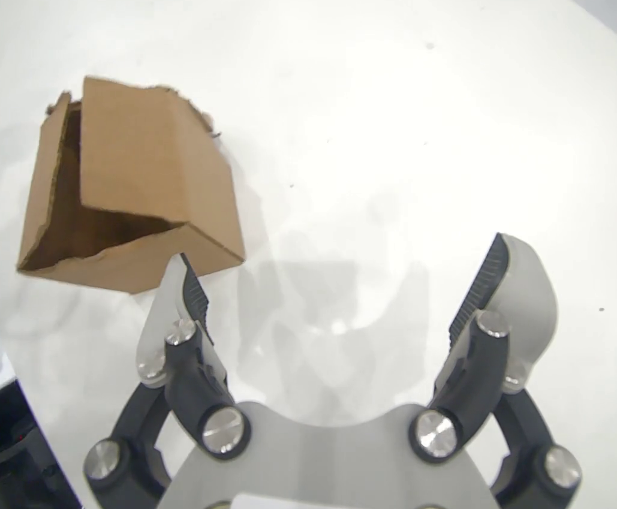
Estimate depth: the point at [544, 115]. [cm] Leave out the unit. 22.2
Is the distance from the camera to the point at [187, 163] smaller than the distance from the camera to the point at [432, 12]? Yes.
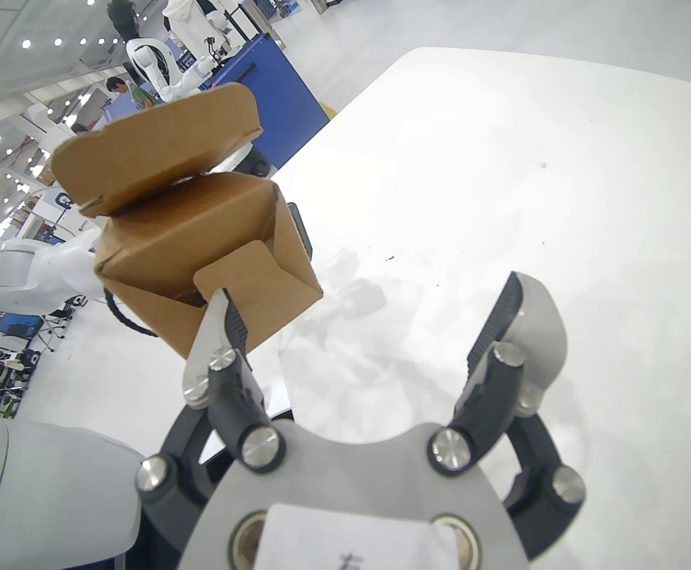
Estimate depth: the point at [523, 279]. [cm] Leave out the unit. 8.6
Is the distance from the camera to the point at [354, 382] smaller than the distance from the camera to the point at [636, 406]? No.
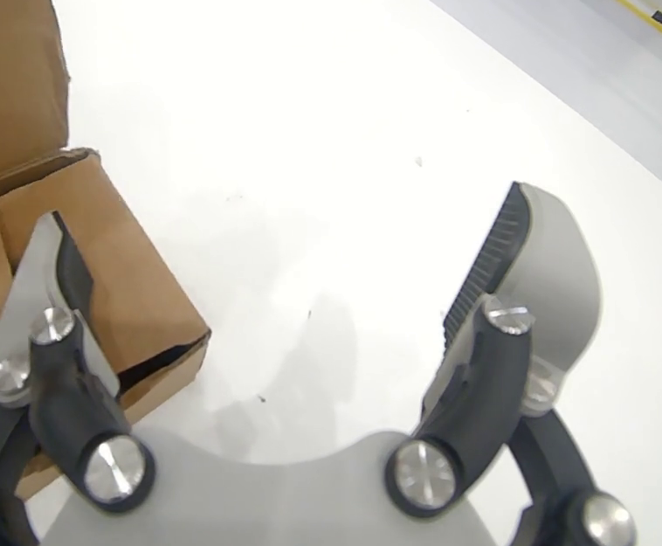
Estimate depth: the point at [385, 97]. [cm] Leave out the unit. 31.5
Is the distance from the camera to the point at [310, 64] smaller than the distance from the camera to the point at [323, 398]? No.
